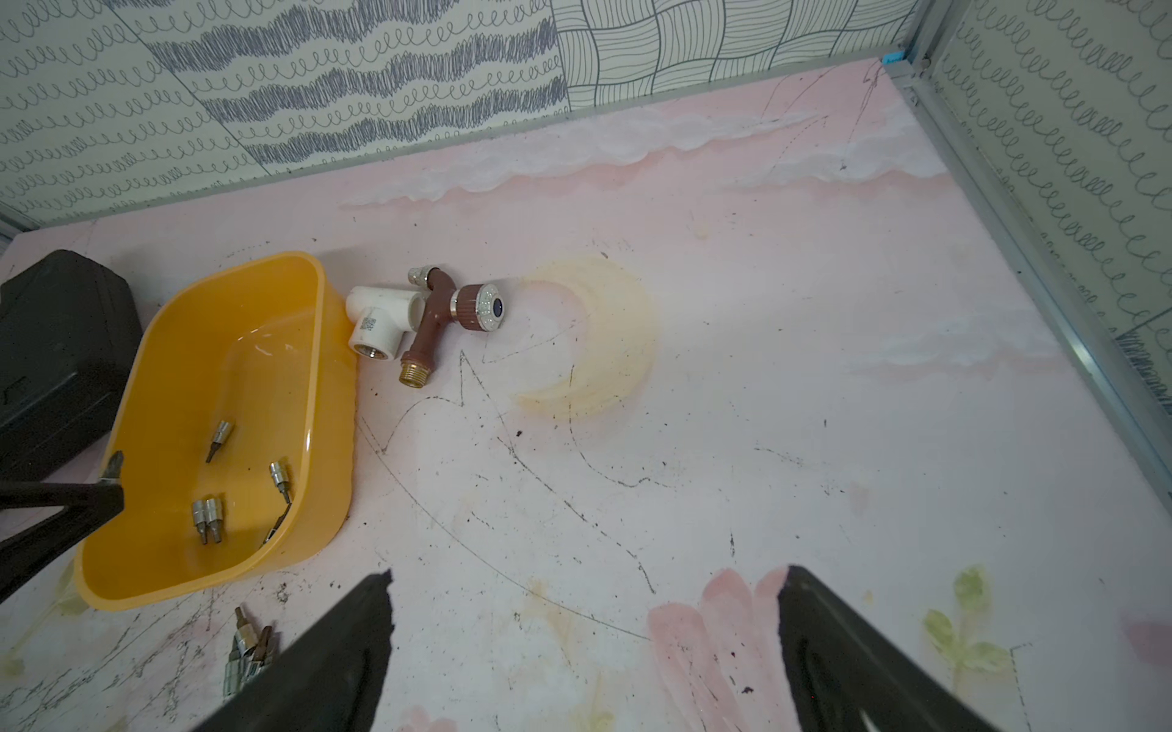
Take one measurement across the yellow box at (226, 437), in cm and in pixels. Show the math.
Physical size ~ 18.6 cm
Opposite edges: (120, 408), (351, 473)
Size in pixels = sqrt((351 - 120)**2 + (473 - 408)**2) = 240 px
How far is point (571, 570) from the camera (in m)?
0.28
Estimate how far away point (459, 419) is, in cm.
33.7
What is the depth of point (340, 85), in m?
0.46
